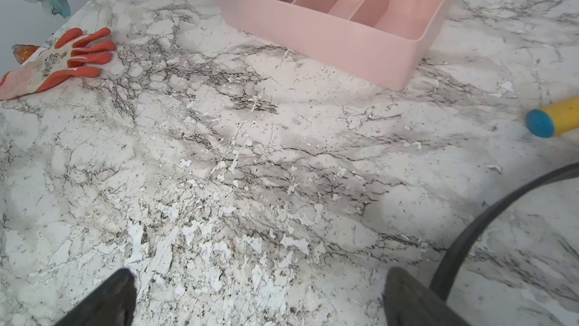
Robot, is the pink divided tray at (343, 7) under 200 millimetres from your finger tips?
No.
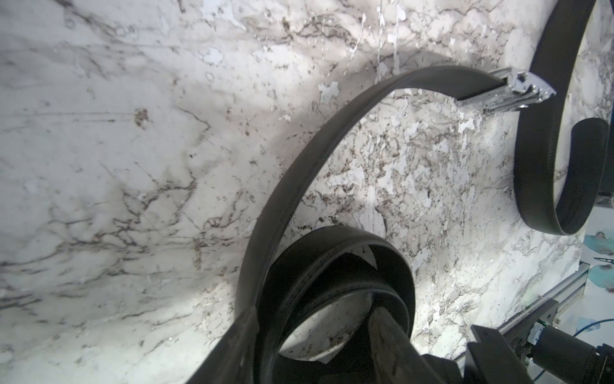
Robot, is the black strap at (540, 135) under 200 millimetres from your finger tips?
No.
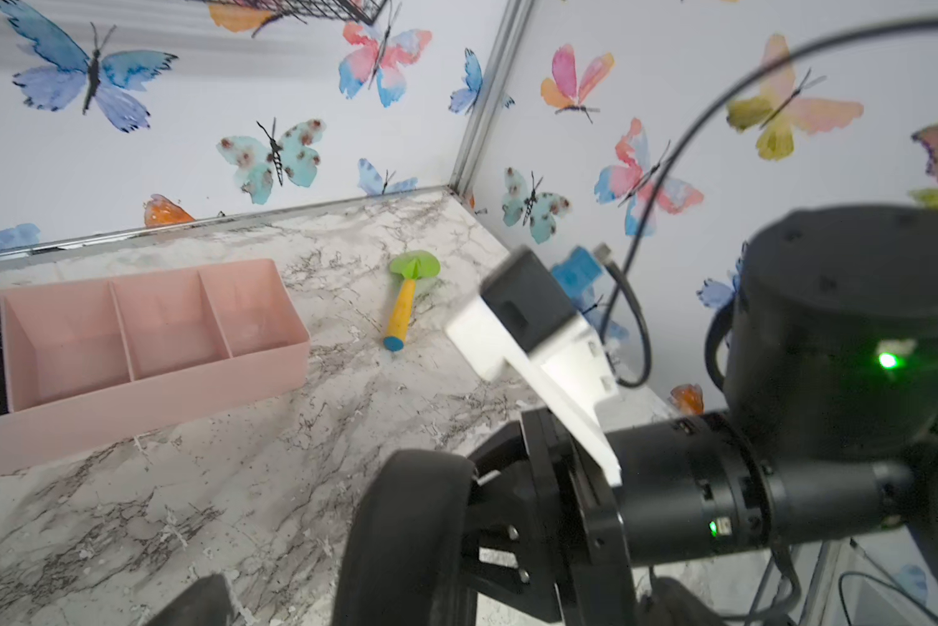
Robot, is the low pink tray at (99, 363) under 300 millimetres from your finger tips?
No.
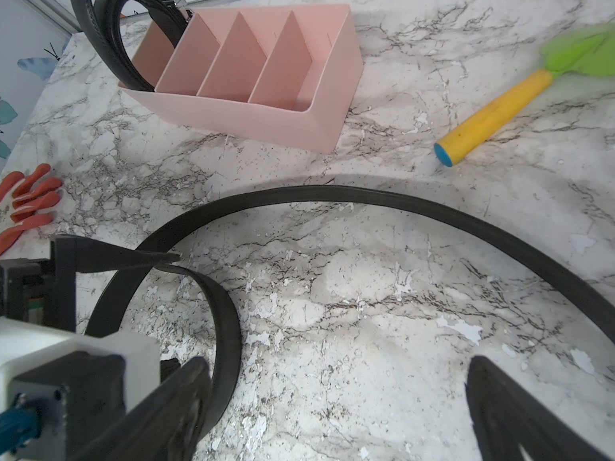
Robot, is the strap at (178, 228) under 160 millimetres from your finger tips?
No.
